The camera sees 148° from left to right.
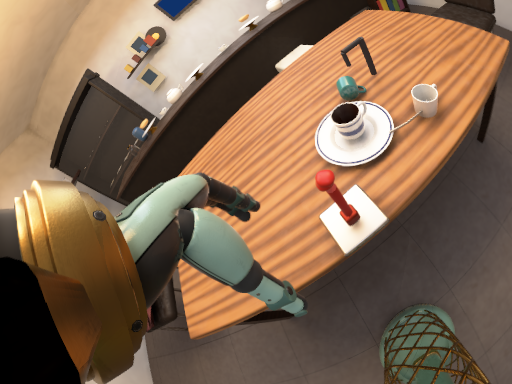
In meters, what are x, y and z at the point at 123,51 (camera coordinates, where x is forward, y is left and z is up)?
(2.209, 2.230, 2.364)

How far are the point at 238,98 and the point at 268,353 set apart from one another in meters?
2.19

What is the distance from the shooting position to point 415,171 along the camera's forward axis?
1.280 feet

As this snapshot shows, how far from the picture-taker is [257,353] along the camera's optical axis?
1.11m

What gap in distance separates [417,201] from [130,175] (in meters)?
2.55

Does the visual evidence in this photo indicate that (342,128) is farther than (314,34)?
No

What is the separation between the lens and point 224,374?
1139mm

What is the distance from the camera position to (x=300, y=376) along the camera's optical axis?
85.0 cm

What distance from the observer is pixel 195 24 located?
2.37m

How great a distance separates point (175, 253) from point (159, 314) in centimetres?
151.8

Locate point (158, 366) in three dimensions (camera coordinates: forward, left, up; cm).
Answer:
(160.1, 123.8, -221.5)

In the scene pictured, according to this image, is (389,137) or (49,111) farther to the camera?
(49,111)

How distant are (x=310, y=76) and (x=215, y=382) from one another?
2342mm

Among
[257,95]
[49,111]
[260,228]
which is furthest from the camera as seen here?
[49,111]

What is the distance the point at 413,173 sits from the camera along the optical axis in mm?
392

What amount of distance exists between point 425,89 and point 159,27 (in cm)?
355.5

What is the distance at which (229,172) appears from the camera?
35.88 inches

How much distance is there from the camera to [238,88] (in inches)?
68.06

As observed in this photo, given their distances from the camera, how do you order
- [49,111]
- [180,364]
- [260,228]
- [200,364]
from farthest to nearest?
1. [49,111]
2. [180,364]
3. [200,364]
4. [260,228]

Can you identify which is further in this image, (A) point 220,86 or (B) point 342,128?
(A) point 220,86

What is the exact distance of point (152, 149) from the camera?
71.73 inches

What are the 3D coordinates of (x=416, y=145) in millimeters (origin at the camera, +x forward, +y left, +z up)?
(408, -439, 127)

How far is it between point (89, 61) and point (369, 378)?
5006mm
